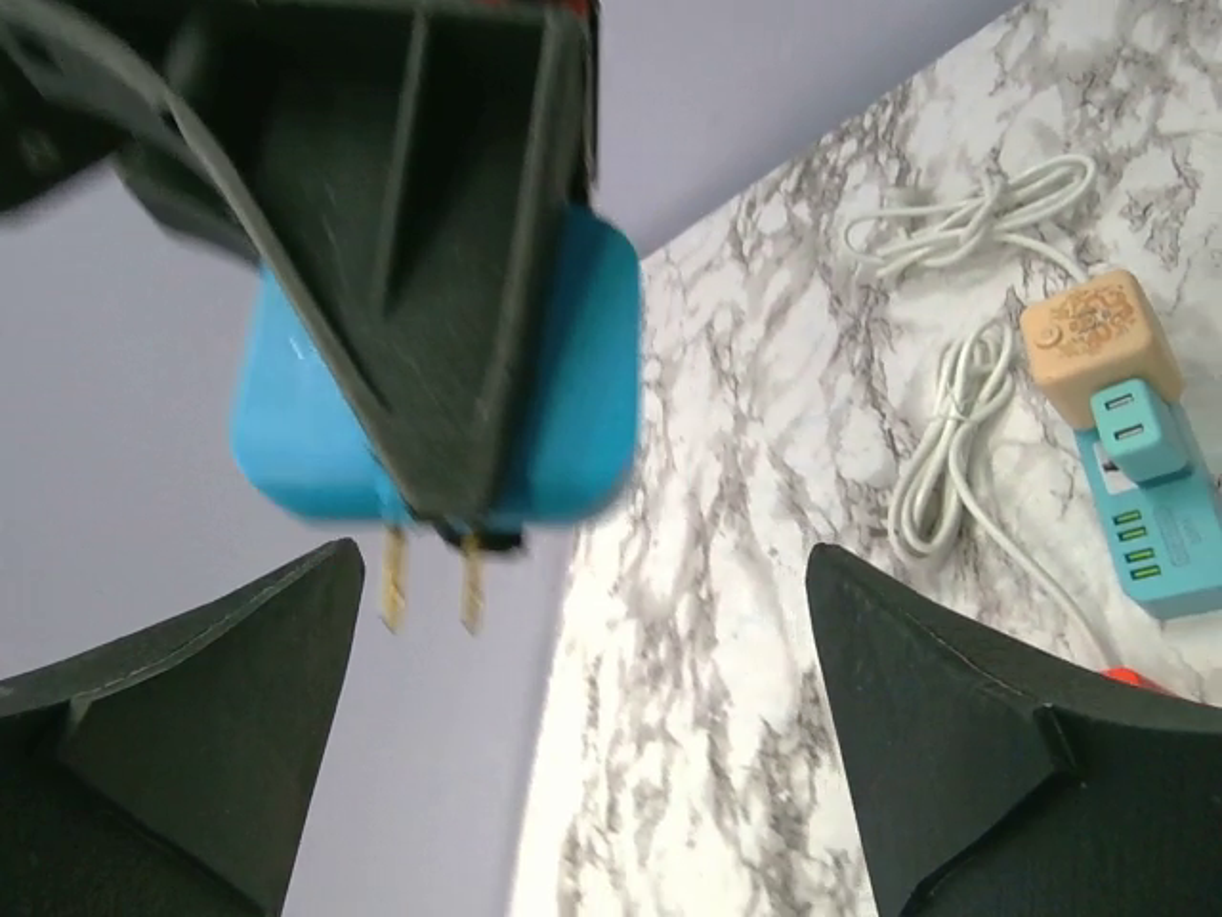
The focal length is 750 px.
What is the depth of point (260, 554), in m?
0.629
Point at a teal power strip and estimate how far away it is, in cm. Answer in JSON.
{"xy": [1152, 482], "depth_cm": 38.7}
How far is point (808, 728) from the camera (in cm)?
52.4
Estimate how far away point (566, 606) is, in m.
0.809
